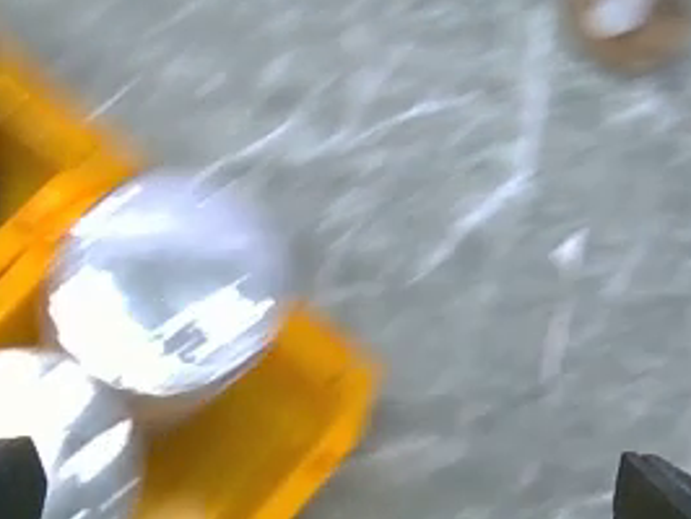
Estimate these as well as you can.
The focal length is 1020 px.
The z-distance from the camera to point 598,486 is 45 cm.
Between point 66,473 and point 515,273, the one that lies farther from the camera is point 515,273.
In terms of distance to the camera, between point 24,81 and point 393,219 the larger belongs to point 393,219.
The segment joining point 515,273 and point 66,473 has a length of 27 cm.
